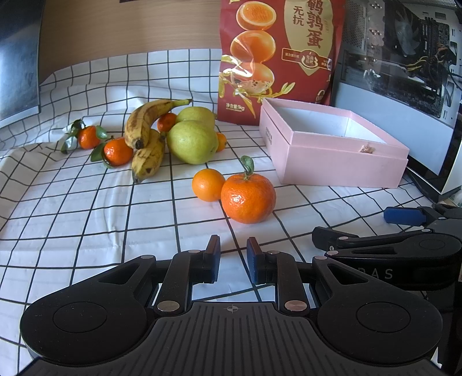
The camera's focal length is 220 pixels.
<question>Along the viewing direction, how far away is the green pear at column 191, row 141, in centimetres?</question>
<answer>25.1 cm</answer>
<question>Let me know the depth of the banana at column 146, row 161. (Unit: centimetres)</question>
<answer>23.2 cm</answer>
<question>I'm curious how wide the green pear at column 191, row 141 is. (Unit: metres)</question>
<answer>0.064 m</answer>
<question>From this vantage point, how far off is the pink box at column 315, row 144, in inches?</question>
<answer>8.9 in</answer>
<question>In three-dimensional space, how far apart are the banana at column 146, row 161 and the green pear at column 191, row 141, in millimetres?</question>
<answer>58 mm</answer>
